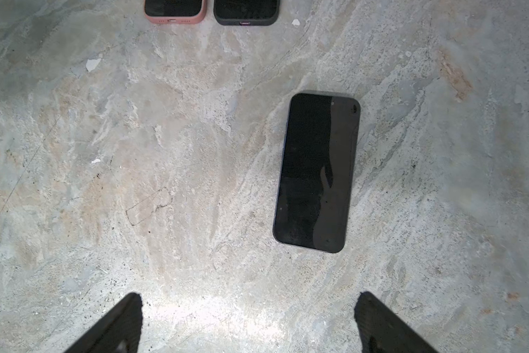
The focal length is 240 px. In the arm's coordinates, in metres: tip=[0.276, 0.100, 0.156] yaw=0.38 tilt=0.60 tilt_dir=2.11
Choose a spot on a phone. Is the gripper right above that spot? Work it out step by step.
Phone: at (318, 172)
Going straight down, the gripper lands at: (260, 242)
Error right in the image ≈ 0.060 m
Error up in the image ≈ 0.066 m
Image right, in the arm's axes = (cos(yaw), sin(yaw)) = (cos(0.38), sin(0.38)) = (0.929, 0.371)
Image up, in the arm's axes = (-sin(yaw), cos(yaw)) = (-0.371, 0.929)
Move = error right × image right + error up × image up = 0.060 × (0.929, 0.371) + 0.066 × (-0.371, 0.929) = (0.031, 0.084) m
Target = tip + move = (0.276, 0.100) + (0.031, 0.084) = (0.307, 0.184) m
Distance to move = √(0.031² + 0.084²) = 0.090 m
Lined up (within 0.02 m)? 0.090 ≥ 0.02, so no
